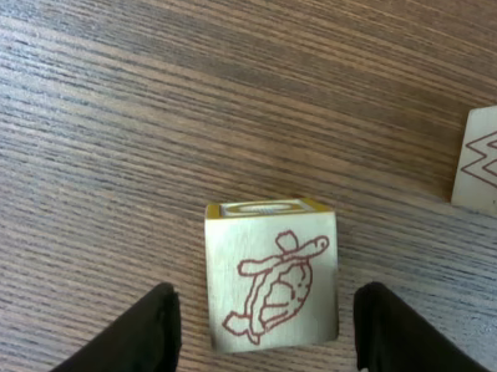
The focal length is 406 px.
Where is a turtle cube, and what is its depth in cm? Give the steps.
Location: (271, 274)
Endpoints: (207, 279), (335, 272)
Size in the image = √((335 − 207)² + (279 − 272)²) = 128 px
Physical size ≈ 2.9 cm
Depth = focal length × physical size / size in the image = 406 × 2.9 / 128 = 9.2 cm
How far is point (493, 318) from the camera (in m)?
0.13
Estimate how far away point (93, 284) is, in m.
0.12
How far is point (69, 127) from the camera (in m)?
0.11
